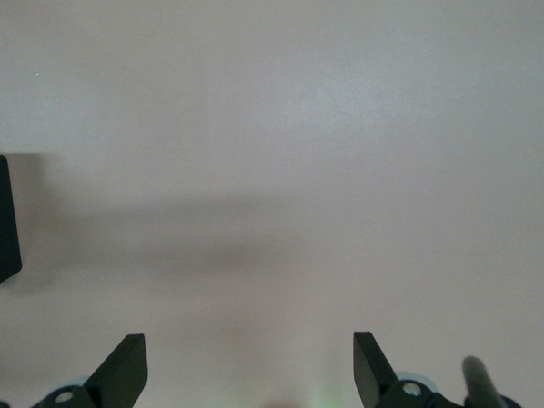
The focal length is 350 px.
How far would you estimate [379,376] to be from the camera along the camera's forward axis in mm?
114

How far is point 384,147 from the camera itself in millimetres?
613

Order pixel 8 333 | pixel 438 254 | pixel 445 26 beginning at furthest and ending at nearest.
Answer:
pixel 8 333 → pixel 438 254 → pixel 445 26

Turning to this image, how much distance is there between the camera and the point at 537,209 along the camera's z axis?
0.619m

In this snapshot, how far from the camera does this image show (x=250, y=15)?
0.587 metres

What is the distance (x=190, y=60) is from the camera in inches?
23.75

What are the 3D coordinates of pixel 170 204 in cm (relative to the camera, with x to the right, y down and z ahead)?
(-18.7, 0.2, 64.8)

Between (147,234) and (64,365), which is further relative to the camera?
(64,365)

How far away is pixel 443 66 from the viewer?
586 mm

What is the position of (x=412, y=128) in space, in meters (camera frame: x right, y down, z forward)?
(0.242, -0.130, 0.606)

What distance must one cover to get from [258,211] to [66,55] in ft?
1.410

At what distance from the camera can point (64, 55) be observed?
612mm

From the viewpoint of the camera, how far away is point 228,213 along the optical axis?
0.646m

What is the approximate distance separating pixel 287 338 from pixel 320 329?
0.219 ft

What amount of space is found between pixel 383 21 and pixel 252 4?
0.217m

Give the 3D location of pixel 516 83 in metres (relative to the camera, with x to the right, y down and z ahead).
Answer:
(0.408, -0.202, 0.585)

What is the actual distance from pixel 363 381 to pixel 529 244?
65.8 centimetres

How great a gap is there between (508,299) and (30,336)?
0.945 meters

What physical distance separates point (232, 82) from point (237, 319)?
441 millimetres

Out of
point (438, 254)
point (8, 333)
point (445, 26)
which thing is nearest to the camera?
point (445, 26)

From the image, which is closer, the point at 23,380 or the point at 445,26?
the point at 445,26

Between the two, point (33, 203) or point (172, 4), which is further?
point (33, 203)

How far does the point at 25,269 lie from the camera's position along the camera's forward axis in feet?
2.241
